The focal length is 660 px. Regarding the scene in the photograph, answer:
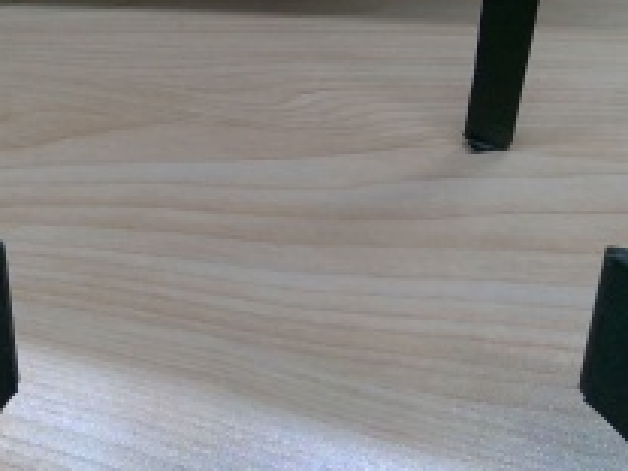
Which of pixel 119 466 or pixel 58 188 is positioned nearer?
pixel 119 466

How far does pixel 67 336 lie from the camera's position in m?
0.175

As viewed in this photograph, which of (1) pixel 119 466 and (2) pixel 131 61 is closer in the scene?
(1) pixel 119 466

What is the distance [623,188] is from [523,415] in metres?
0.091

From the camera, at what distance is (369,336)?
17.1 cm

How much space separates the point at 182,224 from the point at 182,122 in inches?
2.42

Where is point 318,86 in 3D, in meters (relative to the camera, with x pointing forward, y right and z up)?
(0.266, 0.001, 0.061)

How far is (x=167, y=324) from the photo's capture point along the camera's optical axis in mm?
176

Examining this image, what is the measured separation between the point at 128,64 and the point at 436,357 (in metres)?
0.201

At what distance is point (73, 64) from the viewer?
0.295 meters

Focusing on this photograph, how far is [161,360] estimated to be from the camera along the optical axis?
0.168 m

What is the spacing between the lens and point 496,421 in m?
0.152

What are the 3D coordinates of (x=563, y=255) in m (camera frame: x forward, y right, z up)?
(0.189, 0.068, -0.005)

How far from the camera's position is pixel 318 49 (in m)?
0.290

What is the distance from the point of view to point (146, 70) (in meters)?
0.286

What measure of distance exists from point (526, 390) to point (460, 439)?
2.1 cm

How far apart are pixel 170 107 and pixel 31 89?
0.236ft

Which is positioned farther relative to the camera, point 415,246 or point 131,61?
point 131,61

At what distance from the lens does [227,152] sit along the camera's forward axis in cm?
23.4

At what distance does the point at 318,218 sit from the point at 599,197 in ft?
0.276

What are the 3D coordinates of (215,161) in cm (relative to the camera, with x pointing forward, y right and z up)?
(23.0, -3.5, 2.6)
